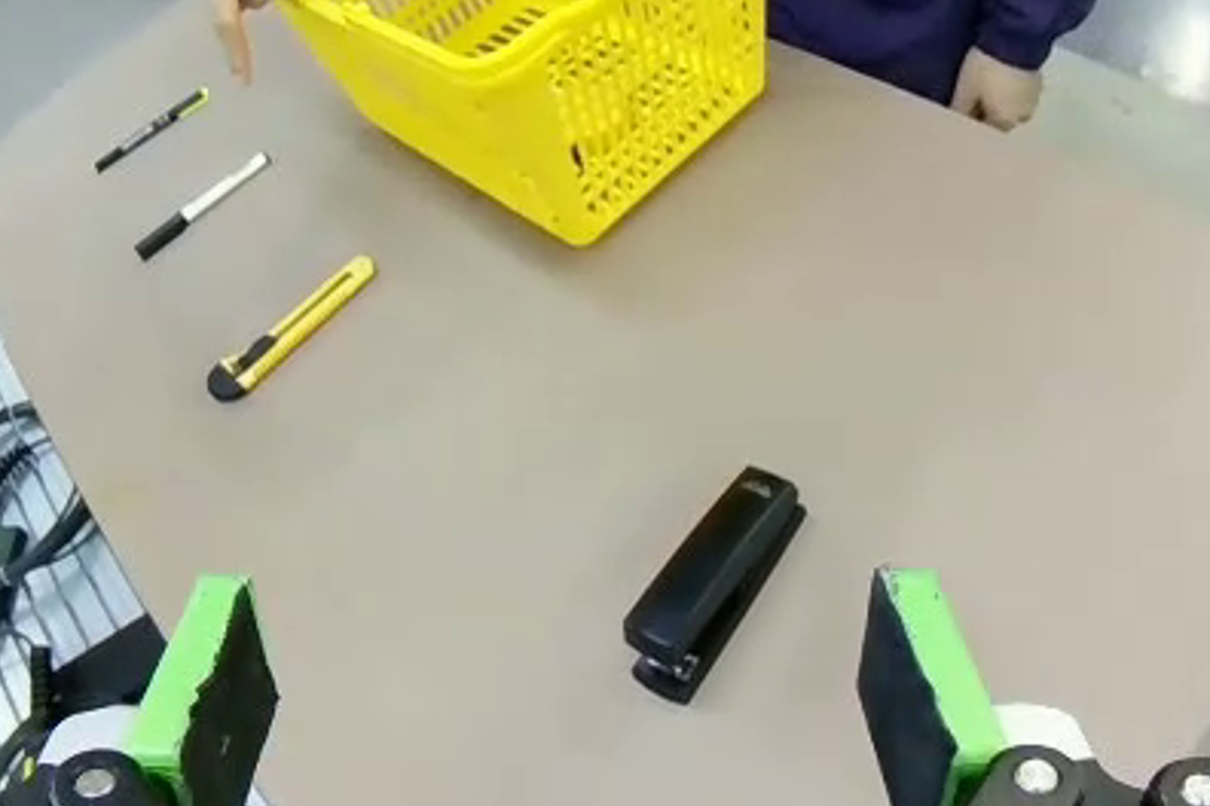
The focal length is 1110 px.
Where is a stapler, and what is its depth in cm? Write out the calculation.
Position in the image: (713, 584)
Opposite edges: (642, 681), (778, 478)
Size in pixels = sqrt((778 - 642)^2 + (681 - 478)^2) = 244 px
Actual size: about 11.9 cm
Depth = focal length * actual size / size in pixels = 1110 * 11.9 / 244 = 54.1 cm
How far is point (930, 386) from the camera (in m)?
0.578
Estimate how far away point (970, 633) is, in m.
0.479
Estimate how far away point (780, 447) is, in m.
0.583
